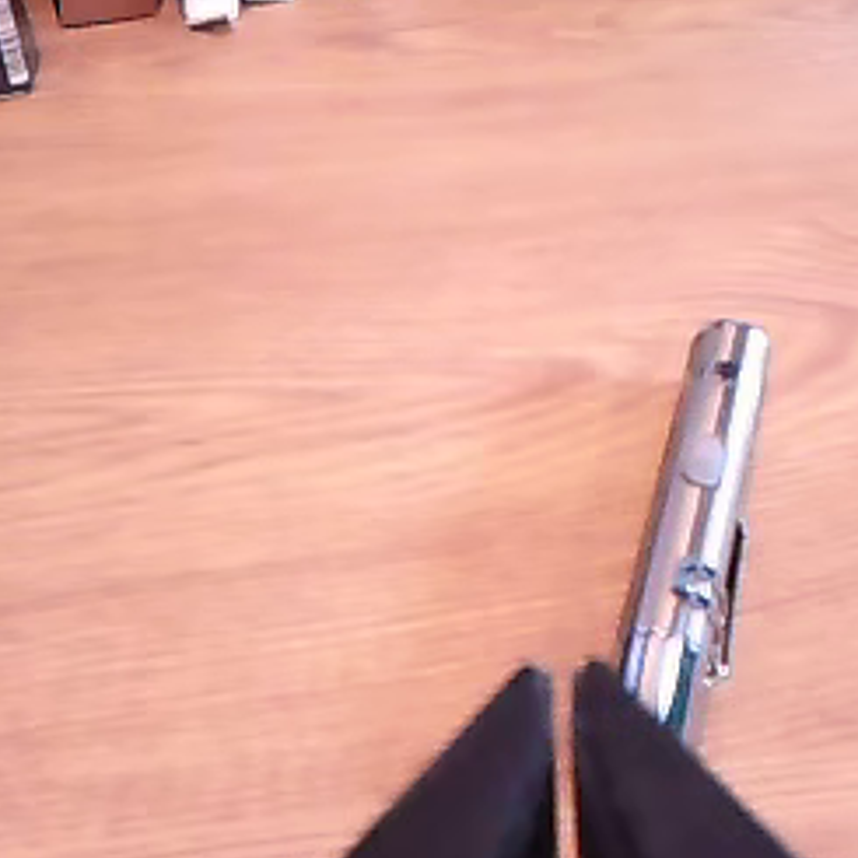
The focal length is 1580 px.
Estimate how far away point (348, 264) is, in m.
0.38
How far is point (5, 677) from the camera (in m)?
0.28
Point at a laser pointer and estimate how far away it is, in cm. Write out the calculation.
Location: (695, 537)
Opposite edges: (652, 518), (744, 537)
Apparent size = sqrt((744 - 652)^2 + (537 - 518)^2) = 94 px
Physical size: about 1.8 cm
Distance = focal length * physical size / apparent size = 1580 * 1.8 / 94 = 30.3 cm
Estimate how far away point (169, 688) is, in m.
0.28
